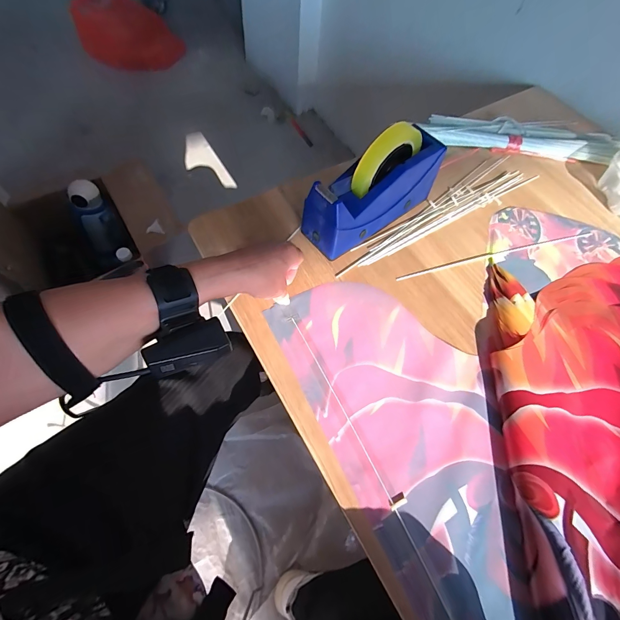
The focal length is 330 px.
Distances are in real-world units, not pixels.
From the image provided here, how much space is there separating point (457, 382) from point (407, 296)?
123mm

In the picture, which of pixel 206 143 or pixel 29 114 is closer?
pixel 206 143

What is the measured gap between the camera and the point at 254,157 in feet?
4.85

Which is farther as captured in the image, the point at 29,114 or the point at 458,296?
the point at 29,114

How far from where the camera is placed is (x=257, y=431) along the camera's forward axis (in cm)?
83.7

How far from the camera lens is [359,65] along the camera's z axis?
129.9 cm

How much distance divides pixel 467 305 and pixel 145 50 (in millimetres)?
1706

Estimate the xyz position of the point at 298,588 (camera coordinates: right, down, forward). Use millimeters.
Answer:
(-22, 549, 654)

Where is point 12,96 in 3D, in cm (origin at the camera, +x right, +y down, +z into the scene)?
(-125.0, -90.0, 139.6)

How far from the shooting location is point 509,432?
0.36 metres

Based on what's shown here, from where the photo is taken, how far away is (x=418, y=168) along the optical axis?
0.43 meters

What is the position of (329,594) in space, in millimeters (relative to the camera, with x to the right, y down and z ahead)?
(33, 494, 576)

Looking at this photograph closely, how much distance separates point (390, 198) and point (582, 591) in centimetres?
44.2

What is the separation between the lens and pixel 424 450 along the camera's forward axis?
35.9 cm

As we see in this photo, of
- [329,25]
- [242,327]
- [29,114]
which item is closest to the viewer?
[242,327]

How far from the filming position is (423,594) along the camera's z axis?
1.006ft

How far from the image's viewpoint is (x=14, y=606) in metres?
0.24

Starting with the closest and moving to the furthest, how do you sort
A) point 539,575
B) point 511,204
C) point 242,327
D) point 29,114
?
point 539,575 < point 242,327 < point 511,204 < point 29,114

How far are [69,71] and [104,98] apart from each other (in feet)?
0.48

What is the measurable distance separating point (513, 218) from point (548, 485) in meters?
0.38

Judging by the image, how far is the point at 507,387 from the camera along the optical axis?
0.38m

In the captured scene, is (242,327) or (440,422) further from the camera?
(242,327)

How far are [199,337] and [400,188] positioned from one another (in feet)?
1.05
